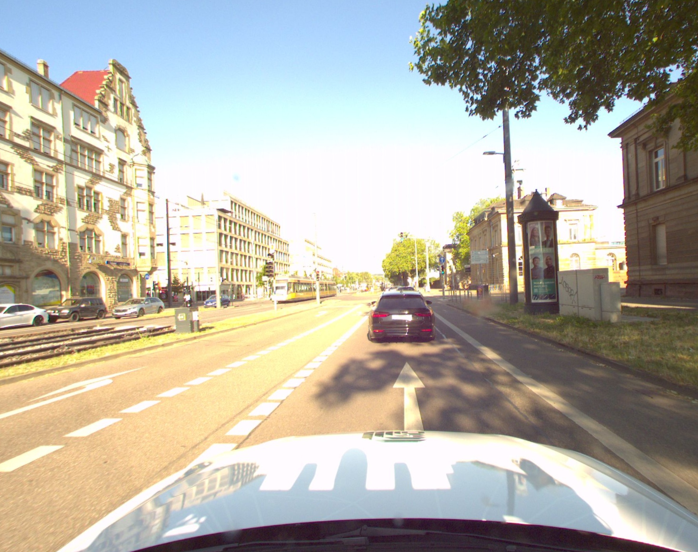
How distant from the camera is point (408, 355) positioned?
828 centimetres

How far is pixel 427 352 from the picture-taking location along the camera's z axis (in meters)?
8.46

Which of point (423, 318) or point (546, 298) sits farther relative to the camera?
point (546, 298)

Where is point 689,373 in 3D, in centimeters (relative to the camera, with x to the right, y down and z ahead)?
(499, 140, 506)

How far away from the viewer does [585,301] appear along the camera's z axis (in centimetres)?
1157

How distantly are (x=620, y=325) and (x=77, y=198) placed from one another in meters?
40.2

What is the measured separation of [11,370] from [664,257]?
25.4 meters

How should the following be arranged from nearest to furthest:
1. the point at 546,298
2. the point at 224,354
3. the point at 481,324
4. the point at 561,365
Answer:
the point at 561,365, the point at 224,354, the point at 481,324, the point at 546,298

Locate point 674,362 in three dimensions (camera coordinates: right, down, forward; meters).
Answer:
(5.26, 1.38, 5.60)

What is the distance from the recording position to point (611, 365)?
6454 mm

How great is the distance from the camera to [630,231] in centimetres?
2050

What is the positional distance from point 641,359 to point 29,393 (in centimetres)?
986

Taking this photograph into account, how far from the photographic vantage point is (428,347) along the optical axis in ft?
30.4

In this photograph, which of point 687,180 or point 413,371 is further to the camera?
point 687,180

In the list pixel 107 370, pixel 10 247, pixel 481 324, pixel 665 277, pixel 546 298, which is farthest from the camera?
pixel 10 247

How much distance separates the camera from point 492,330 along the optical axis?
12.1 meters

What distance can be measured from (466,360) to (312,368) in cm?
302

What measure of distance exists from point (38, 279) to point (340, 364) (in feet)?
111

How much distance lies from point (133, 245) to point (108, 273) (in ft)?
15.1

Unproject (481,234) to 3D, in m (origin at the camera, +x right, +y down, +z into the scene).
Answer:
(20.80, -6.22, 57.46)

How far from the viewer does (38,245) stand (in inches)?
1245

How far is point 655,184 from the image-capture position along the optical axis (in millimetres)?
18782

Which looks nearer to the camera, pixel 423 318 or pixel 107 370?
pixel 107 370
